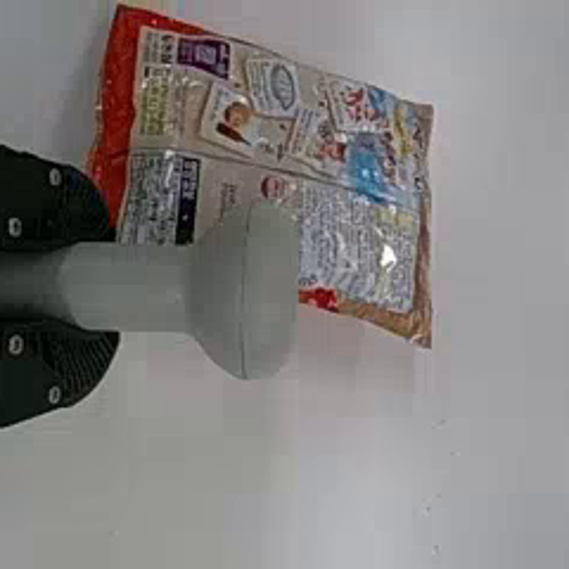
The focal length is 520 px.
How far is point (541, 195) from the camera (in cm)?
44.7
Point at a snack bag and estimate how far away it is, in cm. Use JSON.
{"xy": [233, 126], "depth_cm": 27.4}
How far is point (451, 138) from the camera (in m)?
0.407
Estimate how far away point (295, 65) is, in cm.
30.6
